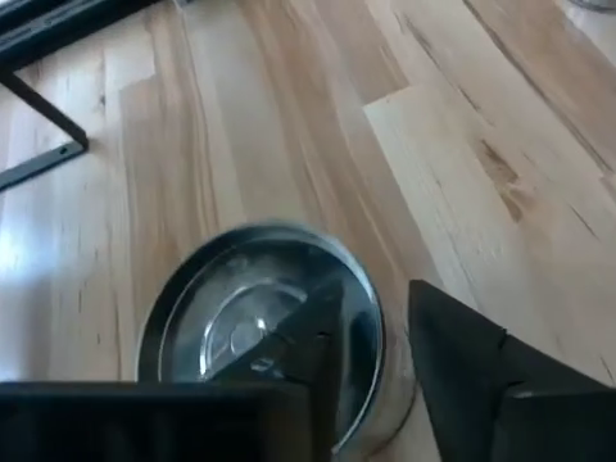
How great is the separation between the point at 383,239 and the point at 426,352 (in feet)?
0.307

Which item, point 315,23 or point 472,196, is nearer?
point 472,196

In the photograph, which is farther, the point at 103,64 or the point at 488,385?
the point at 103,64

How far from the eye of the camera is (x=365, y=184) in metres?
0.190

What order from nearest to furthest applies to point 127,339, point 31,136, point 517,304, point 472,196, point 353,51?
point 517,304, point 472,196, point 127,339, point 353,51, point 31,136

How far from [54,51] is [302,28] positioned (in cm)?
18.0

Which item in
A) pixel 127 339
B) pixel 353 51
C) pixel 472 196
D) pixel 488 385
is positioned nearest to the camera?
pixel 488 385

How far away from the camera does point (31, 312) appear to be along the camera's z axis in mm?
221

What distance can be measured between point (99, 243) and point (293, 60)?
14.1 centimetres

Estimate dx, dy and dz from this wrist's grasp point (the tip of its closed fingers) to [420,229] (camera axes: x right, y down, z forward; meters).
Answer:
(0.029, -0.021, 0.066)

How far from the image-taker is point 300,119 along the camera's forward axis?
213 millimetres

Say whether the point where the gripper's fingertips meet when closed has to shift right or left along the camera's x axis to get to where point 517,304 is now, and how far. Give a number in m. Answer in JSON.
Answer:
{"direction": "right", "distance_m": 0.061}

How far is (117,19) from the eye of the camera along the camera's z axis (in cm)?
29.2

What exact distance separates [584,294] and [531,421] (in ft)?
0.408

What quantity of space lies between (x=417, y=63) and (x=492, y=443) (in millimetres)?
188

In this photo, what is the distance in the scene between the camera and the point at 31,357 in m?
0.211

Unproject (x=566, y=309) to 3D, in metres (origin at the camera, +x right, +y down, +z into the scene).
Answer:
(0.096, 0.029, 0.146)

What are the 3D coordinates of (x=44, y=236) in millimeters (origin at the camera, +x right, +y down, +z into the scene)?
(-143, 3, 238)

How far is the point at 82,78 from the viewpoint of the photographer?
0.904ft

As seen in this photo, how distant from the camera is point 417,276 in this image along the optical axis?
0.548 feet

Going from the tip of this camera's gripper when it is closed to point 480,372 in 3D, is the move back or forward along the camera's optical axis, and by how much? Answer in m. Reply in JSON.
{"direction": "back", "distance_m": 0.047}

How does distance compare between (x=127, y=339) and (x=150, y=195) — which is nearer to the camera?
(x=127, y=339)

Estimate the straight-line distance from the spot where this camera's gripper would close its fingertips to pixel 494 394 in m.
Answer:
0.052

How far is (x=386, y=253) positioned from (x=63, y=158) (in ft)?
0.653

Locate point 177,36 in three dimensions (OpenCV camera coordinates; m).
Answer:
(-0.080, -0.120, 0.264)

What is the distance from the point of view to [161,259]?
0.209 meters

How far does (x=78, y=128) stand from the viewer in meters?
0.253
